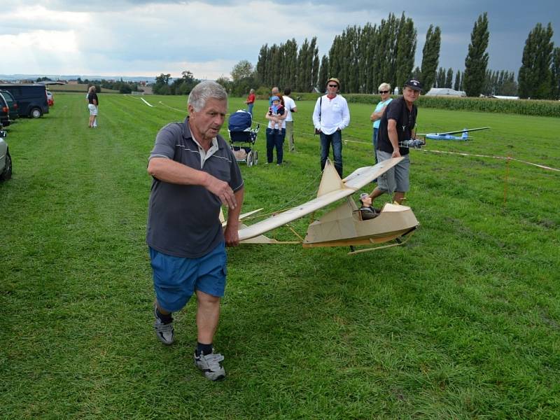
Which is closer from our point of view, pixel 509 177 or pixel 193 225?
pixel 193 225

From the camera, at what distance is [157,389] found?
3.25 m

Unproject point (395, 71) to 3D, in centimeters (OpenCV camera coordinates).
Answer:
(1969, -2350, 7612)

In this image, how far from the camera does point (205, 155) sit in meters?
3.11

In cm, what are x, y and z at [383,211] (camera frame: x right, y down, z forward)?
(118, 1, 510)

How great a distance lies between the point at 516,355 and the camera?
3.74 meters

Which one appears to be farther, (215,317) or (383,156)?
(383,156)

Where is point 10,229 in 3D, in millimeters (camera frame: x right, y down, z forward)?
(-3937, 292, 6551)

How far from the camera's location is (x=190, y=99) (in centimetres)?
301

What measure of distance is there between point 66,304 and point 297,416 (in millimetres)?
2692

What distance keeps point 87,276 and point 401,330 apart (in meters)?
3.49

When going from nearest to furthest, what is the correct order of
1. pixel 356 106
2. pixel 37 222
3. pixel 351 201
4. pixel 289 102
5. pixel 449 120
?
pixel 351 201 < pixel 37 222 < pixel 289 102 < pixel 449 120 < pixel 356 106

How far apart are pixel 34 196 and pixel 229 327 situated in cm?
625

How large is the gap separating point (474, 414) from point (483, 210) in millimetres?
5922

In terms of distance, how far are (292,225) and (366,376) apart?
406 cm

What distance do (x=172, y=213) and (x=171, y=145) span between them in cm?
47

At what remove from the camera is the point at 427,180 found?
1064cm

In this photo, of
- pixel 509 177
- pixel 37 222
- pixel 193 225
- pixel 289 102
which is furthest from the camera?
pixel 289 102

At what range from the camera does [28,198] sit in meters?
8.37

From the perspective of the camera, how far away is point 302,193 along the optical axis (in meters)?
9.44

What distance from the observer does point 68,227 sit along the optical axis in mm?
6816

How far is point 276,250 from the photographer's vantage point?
20.2 ft
